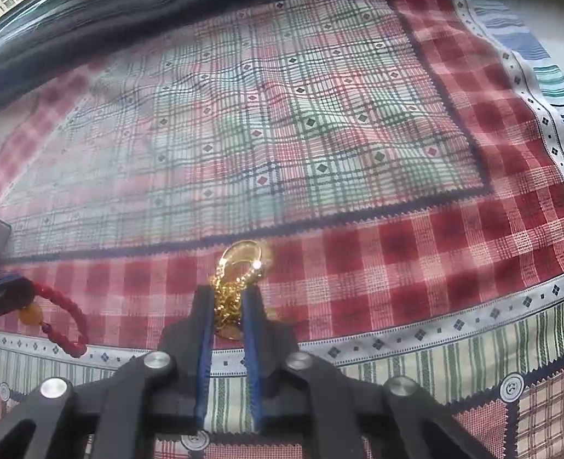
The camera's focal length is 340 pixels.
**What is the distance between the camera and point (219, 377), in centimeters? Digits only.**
23.7

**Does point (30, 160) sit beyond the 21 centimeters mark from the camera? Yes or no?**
yes

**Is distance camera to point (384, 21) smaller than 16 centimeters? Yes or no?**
no

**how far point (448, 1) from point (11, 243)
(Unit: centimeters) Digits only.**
66.1

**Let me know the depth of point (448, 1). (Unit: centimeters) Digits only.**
33.5

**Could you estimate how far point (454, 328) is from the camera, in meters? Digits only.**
0.221

